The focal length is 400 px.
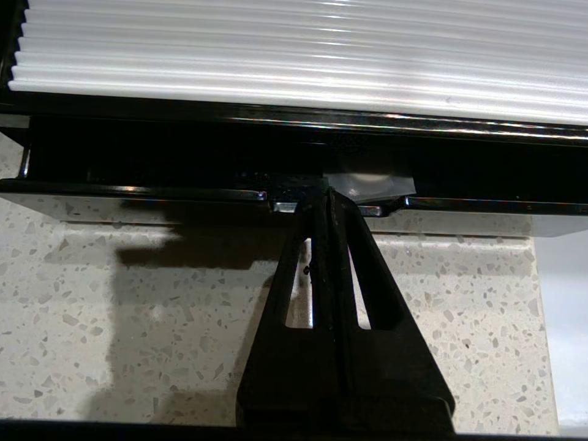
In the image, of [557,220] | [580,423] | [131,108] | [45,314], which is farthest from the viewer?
[580,423]

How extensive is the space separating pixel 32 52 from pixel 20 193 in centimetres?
4.2

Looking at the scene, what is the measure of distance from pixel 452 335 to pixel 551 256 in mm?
217

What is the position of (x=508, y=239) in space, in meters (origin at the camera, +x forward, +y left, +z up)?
(0.188, -0.101, -0.009)

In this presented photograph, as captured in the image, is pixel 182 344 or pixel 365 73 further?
pixel 182 344

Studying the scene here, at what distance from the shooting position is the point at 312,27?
0.128 m

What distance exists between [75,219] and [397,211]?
12.5 cm

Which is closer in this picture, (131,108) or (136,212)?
(131,108)

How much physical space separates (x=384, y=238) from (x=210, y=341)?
0.089 meters

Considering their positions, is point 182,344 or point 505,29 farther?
point 182,344

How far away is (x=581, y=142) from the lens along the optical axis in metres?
0.127

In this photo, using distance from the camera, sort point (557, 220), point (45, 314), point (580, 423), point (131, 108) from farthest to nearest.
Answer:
point (580, 423) → point (45, 314) → point (557, 220) → point (131, 108)

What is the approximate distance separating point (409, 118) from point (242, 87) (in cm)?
5.1

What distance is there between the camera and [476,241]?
0.613 feet

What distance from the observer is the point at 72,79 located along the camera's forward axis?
0.117 metres

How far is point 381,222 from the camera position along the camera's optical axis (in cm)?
15.5

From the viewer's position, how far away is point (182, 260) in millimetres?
173

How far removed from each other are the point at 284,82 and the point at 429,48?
4.9cm

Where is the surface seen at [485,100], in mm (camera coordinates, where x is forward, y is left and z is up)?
(126, -60, 38)

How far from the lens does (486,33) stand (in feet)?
0.436

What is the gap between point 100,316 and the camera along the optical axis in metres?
0.165

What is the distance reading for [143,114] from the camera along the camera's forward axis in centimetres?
11.6

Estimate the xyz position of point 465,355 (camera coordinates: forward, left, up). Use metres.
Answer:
(0.174, -0.075, -0.059)
